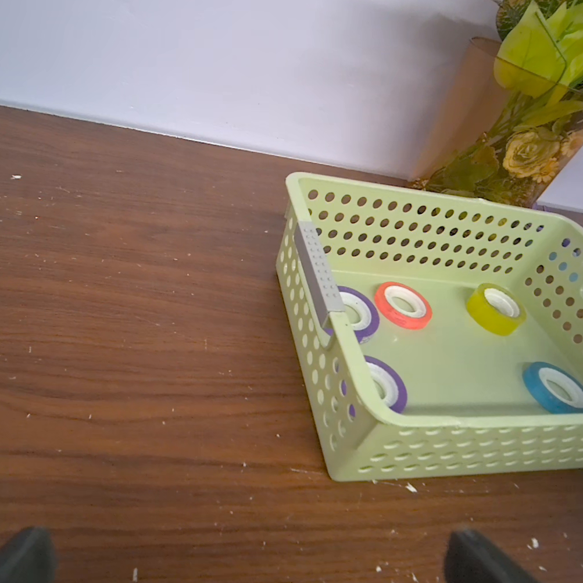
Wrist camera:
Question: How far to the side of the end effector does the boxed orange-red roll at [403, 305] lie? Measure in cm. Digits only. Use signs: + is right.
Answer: 14.4

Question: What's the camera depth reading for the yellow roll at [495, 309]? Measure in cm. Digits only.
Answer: 36.7

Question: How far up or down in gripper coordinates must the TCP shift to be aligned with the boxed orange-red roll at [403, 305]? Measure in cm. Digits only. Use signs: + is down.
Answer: 7.7

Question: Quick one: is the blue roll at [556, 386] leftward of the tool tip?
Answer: nope

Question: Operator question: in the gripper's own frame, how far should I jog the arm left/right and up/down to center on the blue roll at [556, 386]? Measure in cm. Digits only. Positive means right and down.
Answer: 26.7, 12.3

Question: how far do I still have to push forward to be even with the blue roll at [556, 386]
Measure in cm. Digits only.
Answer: 21.4

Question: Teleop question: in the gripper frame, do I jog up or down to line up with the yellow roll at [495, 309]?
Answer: down

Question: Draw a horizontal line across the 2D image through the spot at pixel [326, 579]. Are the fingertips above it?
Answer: yep

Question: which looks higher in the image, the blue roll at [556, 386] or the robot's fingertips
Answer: the blue roll at [556, 386]

